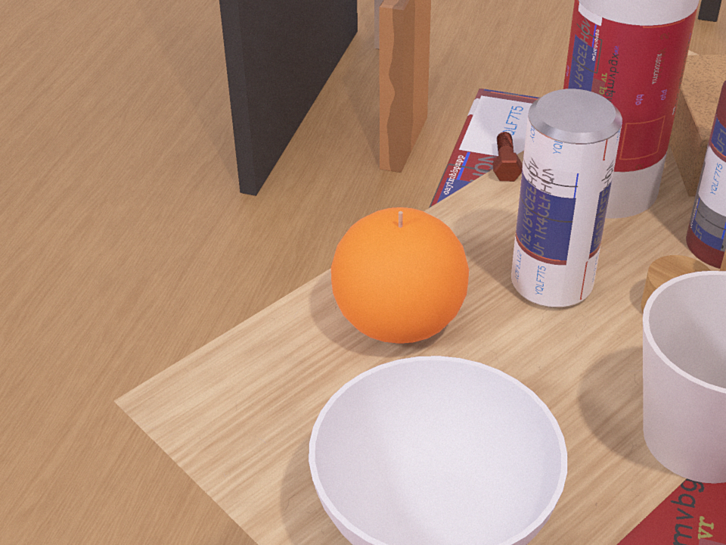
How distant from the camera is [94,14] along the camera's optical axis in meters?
2.785

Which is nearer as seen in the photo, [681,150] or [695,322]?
[695,322]

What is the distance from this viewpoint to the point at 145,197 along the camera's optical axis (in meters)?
2.221

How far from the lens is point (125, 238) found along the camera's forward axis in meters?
2.126

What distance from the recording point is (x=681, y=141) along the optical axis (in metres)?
0.797

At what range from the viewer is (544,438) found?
0.568 m

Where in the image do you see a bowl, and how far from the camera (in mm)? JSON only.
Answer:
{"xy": [437, 456], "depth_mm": 604}

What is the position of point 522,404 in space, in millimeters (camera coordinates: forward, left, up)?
(581, -84, -70)

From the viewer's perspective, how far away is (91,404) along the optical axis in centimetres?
181.1

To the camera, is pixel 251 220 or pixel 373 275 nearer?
pixel 373 275

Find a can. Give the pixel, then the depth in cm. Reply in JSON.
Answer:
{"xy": [564, 196], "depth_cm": 63.4}

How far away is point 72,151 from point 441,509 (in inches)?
75.74

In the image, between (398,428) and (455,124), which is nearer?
(398,428)

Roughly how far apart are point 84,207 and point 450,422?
67.74 inches

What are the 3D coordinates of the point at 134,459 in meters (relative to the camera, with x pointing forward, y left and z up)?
(1.724, 0.359, -0.294)

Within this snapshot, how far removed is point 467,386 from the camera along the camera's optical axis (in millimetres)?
598

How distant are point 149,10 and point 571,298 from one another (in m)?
2.319

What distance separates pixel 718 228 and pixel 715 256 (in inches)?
0.89

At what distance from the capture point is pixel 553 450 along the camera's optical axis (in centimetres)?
55.7
